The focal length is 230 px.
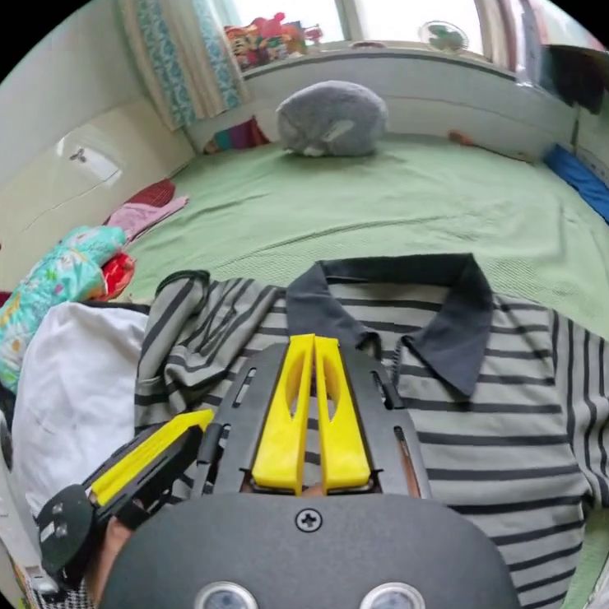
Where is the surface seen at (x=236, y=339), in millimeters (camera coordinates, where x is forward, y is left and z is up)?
(292, 89, -43)

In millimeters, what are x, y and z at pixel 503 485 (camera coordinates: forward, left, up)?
(121, -195, -166)

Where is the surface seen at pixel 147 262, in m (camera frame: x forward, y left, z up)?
(0.605, 0.466, 0.143)

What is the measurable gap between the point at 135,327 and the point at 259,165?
889 millimetres

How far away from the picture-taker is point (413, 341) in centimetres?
24.3

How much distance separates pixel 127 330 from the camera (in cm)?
25.7

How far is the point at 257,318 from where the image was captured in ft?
1.020

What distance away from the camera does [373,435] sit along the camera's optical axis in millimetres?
62

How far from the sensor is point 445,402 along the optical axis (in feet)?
0.647

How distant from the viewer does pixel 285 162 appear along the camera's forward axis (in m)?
0.844

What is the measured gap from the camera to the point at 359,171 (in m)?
0.666

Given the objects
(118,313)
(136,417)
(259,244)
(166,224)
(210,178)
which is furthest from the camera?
(210,178)

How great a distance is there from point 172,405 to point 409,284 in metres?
0.342

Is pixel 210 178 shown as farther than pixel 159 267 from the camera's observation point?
Yes

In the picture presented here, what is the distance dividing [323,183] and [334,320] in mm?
517

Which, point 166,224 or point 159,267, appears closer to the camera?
point 159,267

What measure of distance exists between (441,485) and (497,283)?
29.9 centimetres

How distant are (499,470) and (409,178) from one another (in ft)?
2.291

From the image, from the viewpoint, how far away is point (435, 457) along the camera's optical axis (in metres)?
0.167

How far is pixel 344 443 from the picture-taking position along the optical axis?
0.061m

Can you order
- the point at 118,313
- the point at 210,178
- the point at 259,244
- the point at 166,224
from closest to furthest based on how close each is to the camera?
the point at 118,313 → the point at 259,244 → the point at 166,224 → the point at 210,178

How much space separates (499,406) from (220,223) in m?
0.696
